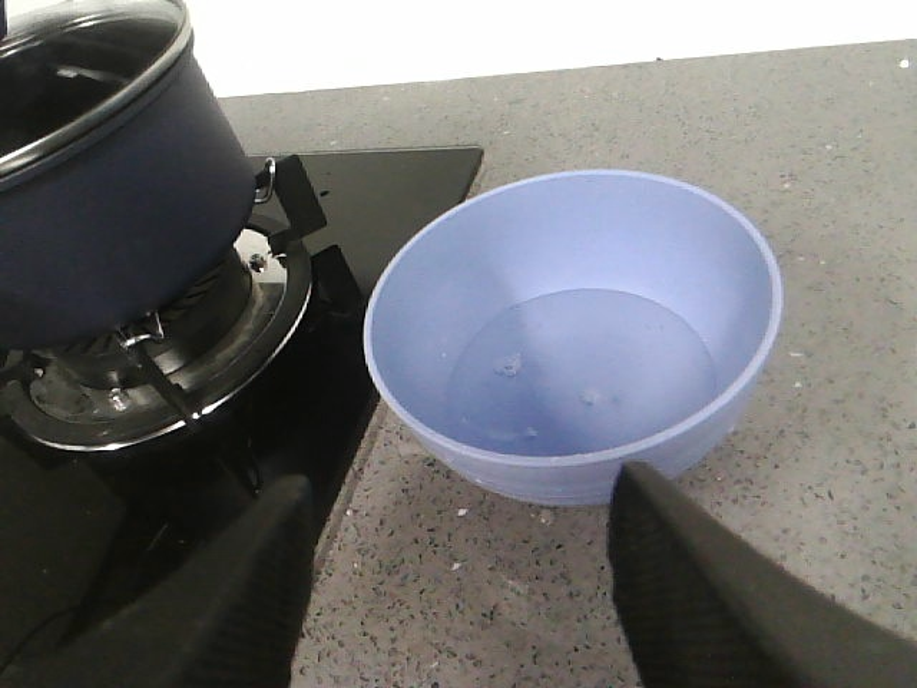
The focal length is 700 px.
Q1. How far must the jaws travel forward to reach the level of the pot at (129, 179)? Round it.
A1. Only counting the approach direction, the pot at (129, 179) is forward of the fingertip plane by 19cm.

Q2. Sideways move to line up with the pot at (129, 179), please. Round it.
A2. The left/right displacement of the pot at (129, 179) relative to the tool tip is 13cm left.

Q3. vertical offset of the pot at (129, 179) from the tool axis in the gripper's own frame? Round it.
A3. The TCP, moving up or down in the tool frame to center on the pot at (129, 179), needs to go 3cm up.

